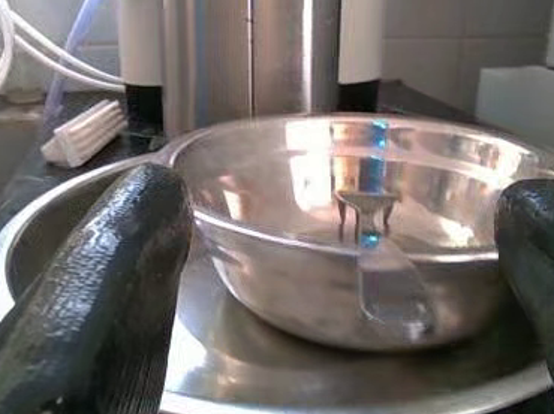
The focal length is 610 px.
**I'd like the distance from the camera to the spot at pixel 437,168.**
About 0.246 m from the camera.

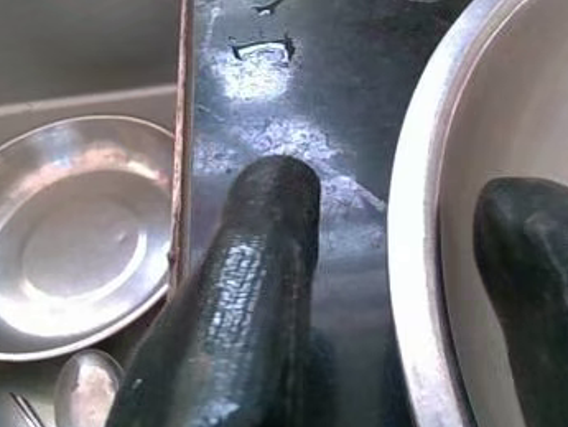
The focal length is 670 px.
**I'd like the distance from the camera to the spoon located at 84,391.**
About 0.349 m from the camera.

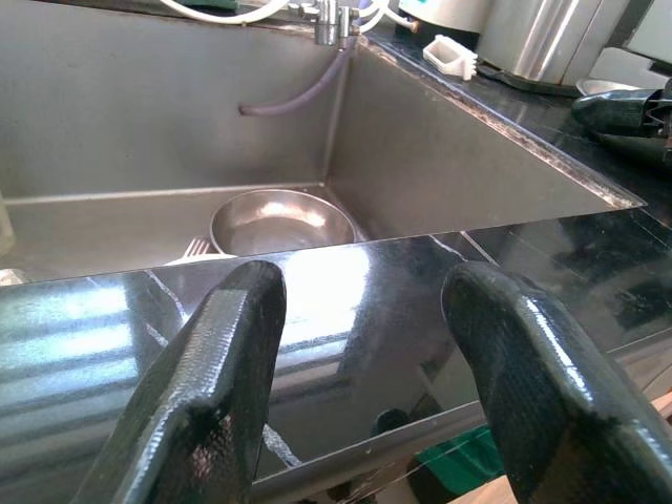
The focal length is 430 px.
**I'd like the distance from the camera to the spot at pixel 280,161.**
About 0.606 m from the camera.

